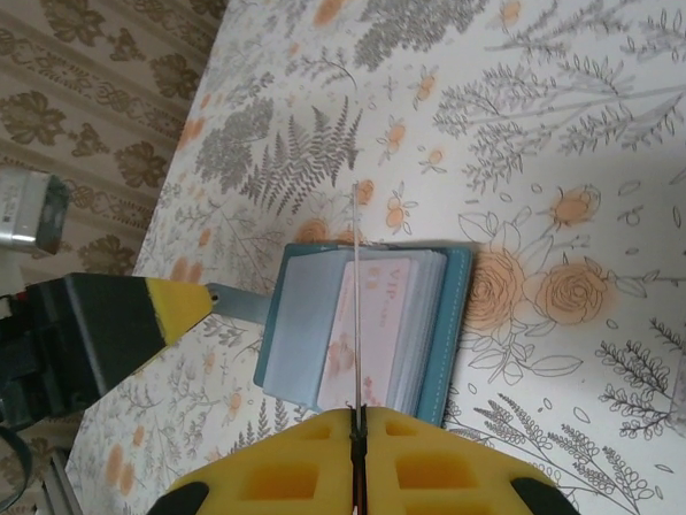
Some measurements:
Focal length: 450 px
**Question:** the depth at the point at (514, 460) (centimetres)? Format: JSON
**Answer:** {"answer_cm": 6.7}

**Question:** Let me know the depth of the point at (279, 392). [centimetres] Format: JSON
**Answer:** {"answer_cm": 28.6}

**Question:** Give me the range from the camera to the point at (518, 130). [centimetres] Format: JSON
**Answer:** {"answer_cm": 22.7}

**Question:** Give the depth of the point at (418, 391) relative to the camera. [centimetres] Format: JSON
**Answer:** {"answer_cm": 21.3}

**Question:** How far from the camera would you say the point at (53, 355) is (centimetres)? Format: JSON
**Answer:** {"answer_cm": 21.2}

